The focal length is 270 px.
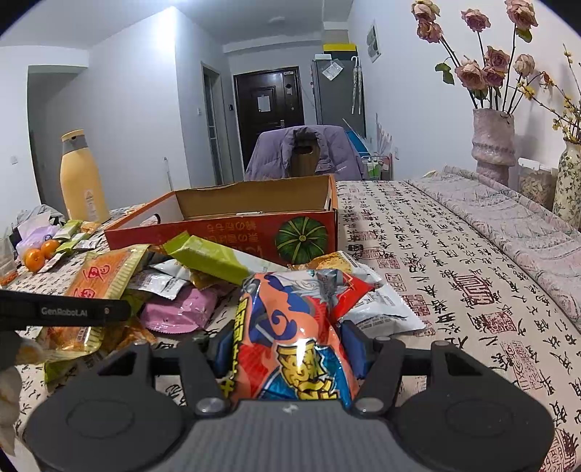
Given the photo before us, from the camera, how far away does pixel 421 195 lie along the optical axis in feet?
1.894

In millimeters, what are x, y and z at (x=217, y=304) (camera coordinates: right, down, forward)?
(-76, 43, 269)

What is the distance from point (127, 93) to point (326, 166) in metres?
2.694

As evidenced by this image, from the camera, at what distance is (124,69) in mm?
2057

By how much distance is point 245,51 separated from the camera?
11.866 ft

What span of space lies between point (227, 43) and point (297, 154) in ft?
13.091

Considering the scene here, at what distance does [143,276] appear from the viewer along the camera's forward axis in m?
0.247

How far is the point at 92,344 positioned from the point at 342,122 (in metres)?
3.202

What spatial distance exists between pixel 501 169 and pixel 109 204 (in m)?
3.699

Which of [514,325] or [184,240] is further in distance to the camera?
[184,240]

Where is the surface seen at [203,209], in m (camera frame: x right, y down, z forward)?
(-0.181, -0.108, 0.529)

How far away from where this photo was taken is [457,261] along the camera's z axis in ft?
0.966

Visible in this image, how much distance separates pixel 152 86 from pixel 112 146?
0.873 meters

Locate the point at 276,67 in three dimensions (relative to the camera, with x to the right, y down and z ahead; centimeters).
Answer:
(-26.7, -337.0, 379.8)

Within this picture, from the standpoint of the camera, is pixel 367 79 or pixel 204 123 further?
pixel 204 123

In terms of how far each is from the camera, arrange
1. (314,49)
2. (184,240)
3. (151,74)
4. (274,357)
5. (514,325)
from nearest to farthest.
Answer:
(274,357), (514,325), (184,240), (151,74), (314,49)

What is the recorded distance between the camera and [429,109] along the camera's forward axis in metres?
1.100

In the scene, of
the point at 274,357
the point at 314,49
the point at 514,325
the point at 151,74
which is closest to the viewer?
the point at 274,357

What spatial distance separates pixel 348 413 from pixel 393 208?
0.499 meters

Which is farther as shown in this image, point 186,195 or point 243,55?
point 243,55

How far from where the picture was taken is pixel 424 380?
153mm

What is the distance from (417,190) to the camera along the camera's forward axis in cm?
61.3

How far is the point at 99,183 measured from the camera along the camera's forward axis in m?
0.640
